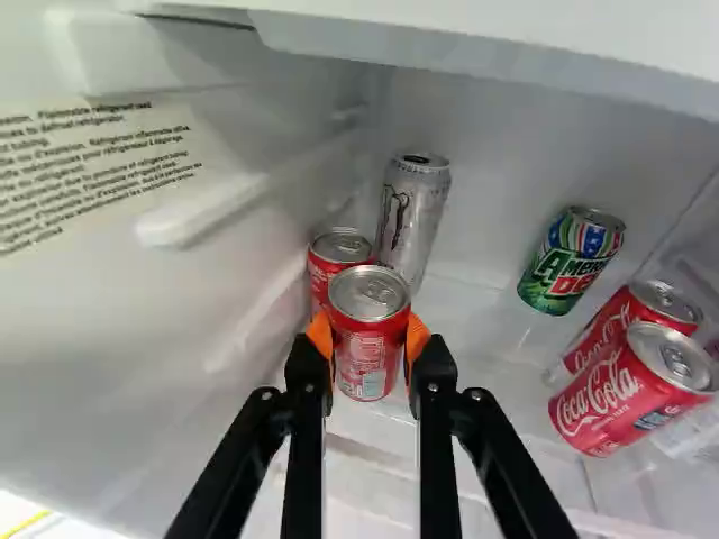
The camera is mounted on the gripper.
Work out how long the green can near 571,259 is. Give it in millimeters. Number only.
127
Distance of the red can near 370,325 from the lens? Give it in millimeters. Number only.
140
